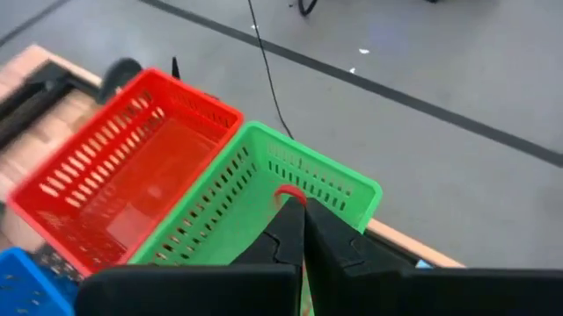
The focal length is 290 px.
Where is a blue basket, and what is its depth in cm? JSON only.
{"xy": [46, 288], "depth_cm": 17.3}
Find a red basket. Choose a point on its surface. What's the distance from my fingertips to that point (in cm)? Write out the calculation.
Where the fingertips would meet: pixel (306, 208), depth ≈ 10.9 cm
Red basket: pixel (94, 201), depth ≈ 25.9 cm
Ahead = object depth - fingertip depth = 25.9 - 10.9 = 15.0 cm
Right of the fingertips ≈ -18.0 cm
Down from the fingertips ≈ 2.0 cm
Total distance = sqrt(ahead^2 + right^2 + down^2) = sqrt(15.0^2 + (-18.0)^2 + 2.0^2) = 23.5 cm
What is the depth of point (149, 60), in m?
1.789
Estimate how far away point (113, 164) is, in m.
0.261
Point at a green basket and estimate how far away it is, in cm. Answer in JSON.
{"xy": [220, 218], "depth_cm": 23.6}
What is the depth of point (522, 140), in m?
1.345
